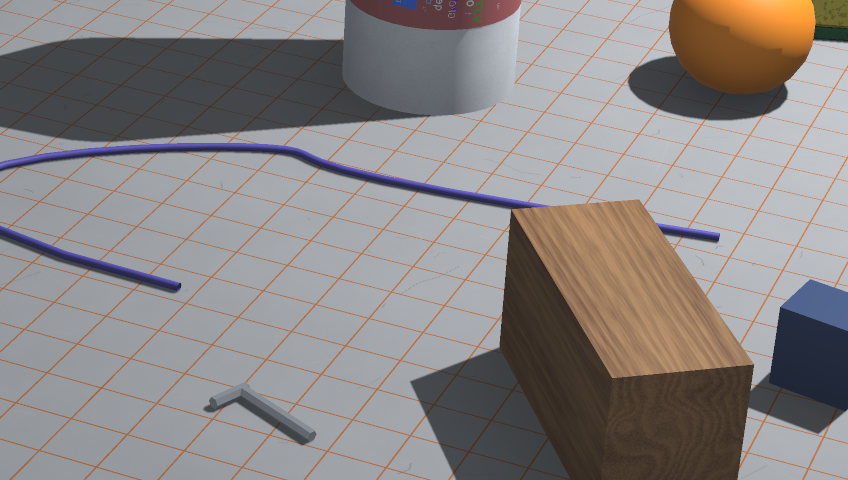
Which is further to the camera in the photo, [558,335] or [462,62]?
[462,62]

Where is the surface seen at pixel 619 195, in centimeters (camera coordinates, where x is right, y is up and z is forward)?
(7.9, 1.8, 99.8)

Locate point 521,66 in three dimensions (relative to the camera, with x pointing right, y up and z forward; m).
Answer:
(0.044, 0.077, 1.100)

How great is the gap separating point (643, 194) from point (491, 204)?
0.210 feet

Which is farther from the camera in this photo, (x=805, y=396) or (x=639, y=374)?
(x=805, y=396)

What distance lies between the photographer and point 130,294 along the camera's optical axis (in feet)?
2.980

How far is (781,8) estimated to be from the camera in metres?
1.053

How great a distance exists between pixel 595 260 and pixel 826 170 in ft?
0.739

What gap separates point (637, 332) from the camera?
0.795 meters

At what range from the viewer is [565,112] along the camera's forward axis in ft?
3.483

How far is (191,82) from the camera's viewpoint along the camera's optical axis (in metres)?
1.066

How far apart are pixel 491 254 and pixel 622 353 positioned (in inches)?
6.82

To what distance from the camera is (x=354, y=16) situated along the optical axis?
1.052 metres

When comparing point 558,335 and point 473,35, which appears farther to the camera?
point 473,35

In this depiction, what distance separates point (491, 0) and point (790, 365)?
0.788ft

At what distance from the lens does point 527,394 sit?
2.825 ft

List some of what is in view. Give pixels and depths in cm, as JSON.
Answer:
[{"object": "block", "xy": [621, 347], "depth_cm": 78.7}]

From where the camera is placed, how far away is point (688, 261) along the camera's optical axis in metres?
0.954
